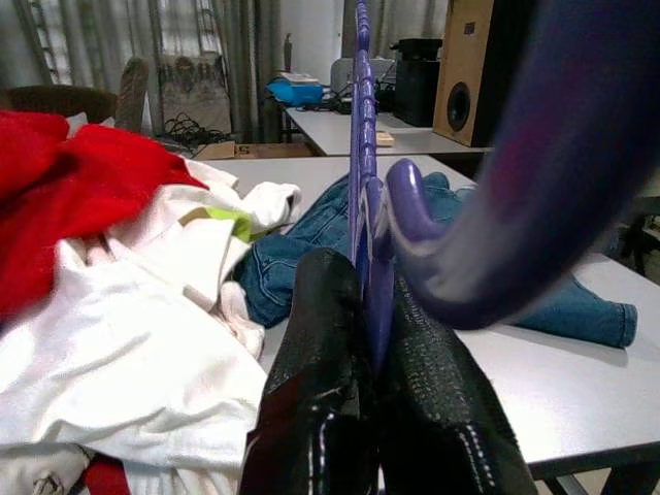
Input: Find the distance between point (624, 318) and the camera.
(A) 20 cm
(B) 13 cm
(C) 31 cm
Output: (C)
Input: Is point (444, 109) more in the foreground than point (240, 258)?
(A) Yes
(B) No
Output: (B)
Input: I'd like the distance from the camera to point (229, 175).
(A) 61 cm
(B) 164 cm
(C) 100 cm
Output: (A)
